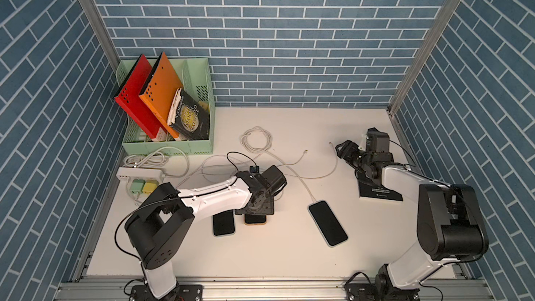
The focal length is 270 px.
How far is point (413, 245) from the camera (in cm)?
56.9
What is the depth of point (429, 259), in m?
0.51
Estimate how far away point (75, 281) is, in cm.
82.7
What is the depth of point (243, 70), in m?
1.12
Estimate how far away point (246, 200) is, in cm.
61.5
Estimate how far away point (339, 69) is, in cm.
110.7
